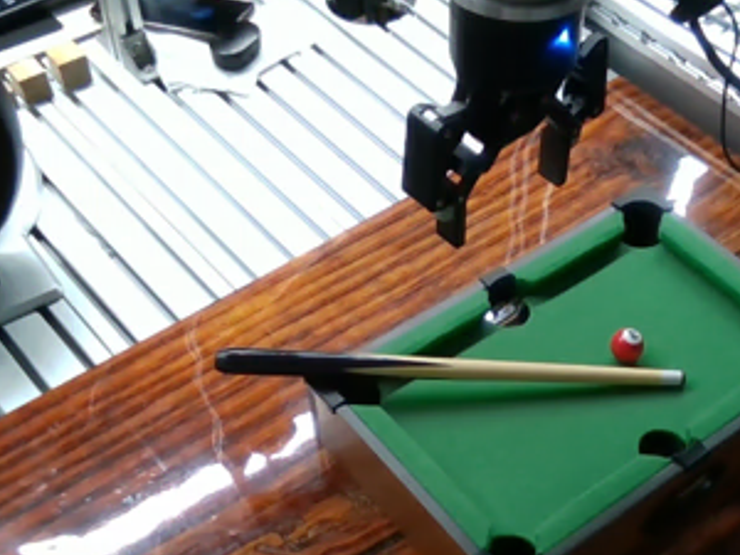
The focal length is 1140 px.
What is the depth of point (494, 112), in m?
0.657
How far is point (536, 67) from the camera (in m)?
0.621
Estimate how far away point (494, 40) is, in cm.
60.9
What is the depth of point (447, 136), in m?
0.641
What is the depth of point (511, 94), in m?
0.658
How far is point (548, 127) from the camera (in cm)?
73.6
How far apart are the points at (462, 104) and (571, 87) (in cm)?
11.1
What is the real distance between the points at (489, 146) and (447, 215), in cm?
5.3
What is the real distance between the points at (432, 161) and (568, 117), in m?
0.106
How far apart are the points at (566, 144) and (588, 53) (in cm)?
6.1
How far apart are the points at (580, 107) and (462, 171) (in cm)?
10.4
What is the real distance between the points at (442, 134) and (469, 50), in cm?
4.7
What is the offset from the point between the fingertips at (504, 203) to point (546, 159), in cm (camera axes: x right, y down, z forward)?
2.8, -3.2, 1.2
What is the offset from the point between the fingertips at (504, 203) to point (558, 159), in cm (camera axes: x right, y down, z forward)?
3.5, -2.9, 0.2
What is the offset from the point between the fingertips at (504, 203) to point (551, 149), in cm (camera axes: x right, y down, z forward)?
3.1, -3.6, 0.3
